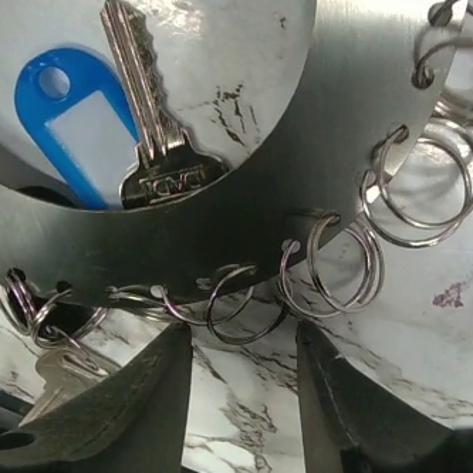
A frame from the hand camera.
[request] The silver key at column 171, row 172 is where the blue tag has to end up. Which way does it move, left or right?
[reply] right
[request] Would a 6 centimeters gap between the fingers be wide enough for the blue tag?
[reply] yes
